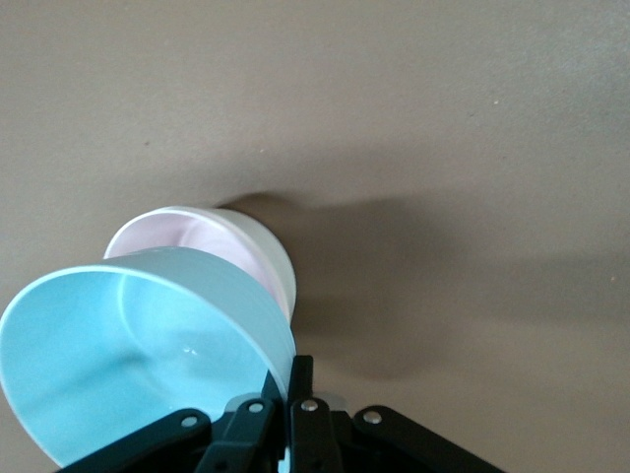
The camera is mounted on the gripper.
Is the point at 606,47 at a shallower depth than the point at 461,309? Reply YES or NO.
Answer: YES.
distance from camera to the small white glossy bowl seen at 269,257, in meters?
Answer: The camera is separated from the small white glossy bowl seen at 269,257 by 0.209 m.
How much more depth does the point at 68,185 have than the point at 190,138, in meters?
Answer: The extra depth of the point at 68,185 over the point at 190,138 is 0.039 m.
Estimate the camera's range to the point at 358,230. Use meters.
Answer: The distance between the lens and the point at 358,230 is 0.225 m.
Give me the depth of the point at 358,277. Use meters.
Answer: From the lens, the point at 358,277 is about 0.233 m away.
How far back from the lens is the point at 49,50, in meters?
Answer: The point at 49,50 has a depth from the camera of 0.251 m.
